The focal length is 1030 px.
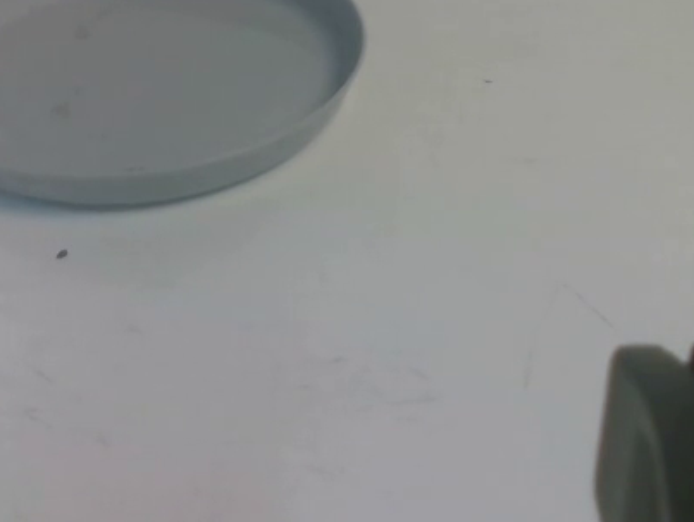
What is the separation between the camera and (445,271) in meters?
0.34

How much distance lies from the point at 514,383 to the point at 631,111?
0.507ft

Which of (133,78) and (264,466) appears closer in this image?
(264,466)

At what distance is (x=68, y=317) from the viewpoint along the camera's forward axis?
1.023 ft

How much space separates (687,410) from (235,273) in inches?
9.47

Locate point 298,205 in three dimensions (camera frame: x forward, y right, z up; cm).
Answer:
(35.7, -1.7, 1.9)

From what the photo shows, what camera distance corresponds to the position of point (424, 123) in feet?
1.30

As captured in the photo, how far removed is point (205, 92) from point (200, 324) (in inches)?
4.95

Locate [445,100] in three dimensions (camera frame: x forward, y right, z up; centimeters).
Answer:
(40.9, 3.9, 6.3)

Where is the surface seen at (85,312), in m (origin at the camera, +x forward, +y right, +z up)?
(0.314, -0.080, -0.016)

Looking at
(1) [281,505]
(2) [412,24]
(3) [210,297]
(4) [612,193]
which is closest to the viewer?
(1) [281,505]

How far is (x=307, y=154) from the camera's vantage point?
37.8 cm

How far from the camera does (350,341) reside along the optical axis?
312 mm

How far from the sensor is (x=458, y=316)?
1.059 feet

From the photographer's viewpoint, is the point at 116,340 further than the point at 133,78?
No

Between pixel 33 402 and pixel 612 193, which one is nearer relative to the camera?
pixel 33 402

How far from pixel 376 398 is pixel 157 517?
0.07m

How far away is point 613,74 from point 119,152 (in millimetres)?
203

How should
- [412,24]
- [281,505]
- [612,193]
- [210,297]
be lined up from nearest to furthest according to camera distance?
[281,505], [210,297], [612,193], [412,24]

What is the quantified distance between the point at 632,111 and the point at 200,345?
204 millimetres

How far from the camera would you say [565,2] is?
1.552 feet

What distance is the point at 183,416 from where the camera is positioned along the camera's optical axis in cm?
28.8

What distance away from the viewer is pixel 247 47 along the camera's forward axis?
1.409 feet
